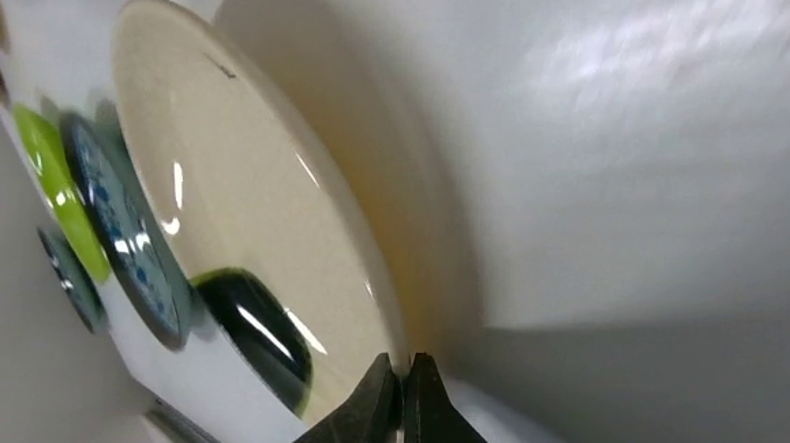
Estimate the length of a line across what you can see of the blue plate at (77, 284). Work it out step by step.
Actual size: about 13.8 cm
Opposite edges: (46, 230), (101, 327)
Size in the image = sqrt((101 - 46)^2 + (327 - 230)^2) = 112 px
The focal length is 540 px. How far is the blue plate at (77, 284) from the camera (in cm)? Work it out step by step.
Distance from the camera = focal length * actual size / size in the image = 540 * 13.8 / 112 = 66.5 cm
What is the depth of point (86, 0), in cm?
25.2
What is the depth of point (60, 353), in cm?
73.2
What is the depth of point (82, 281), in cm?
63.7
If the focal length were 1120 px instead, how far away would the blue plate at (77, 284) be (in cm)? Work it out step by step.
Distance from the camera = focal length * actual size / size in the image = 1120 * 13.8 / 112 = 138.0 cm
